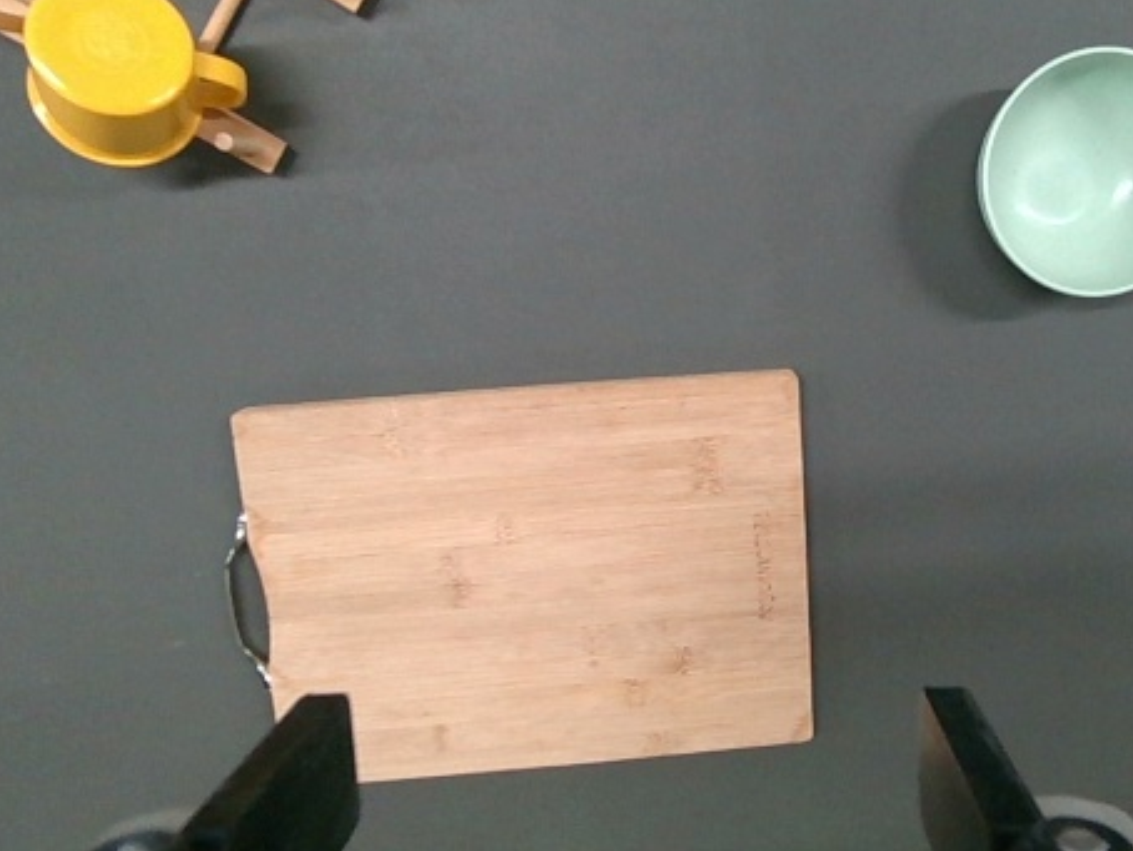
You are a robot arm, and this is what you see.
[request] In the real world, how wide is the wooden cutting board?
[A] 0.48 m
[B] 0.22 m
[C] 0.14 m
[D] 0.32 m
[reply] D
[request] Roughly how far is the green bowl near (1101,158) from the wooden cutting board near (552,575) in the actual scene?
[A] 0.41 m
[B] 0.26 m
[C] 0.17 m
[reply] A
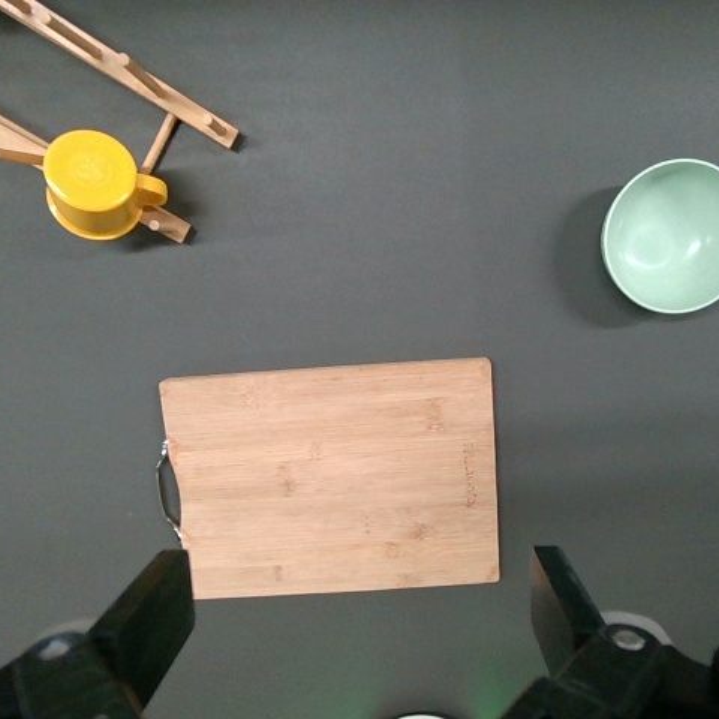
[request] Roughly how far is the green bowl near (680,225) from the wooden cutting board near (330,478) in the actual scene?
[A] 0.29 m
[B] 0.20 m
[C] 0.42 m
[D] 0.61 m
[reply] C
